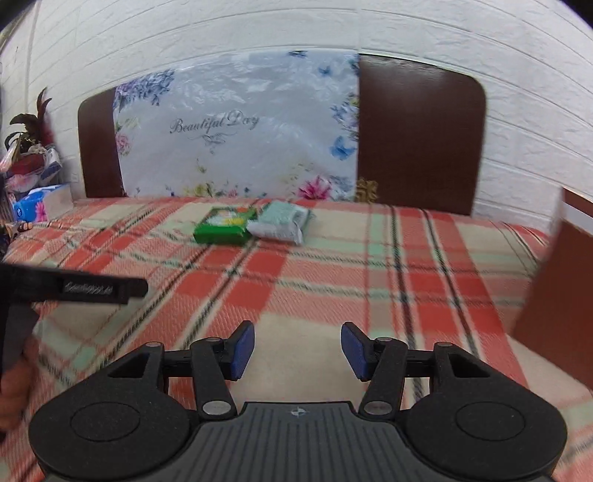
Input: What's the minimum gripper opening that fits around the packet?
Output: 4.9 cm
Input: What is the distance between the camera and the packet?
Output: 27.2 cm
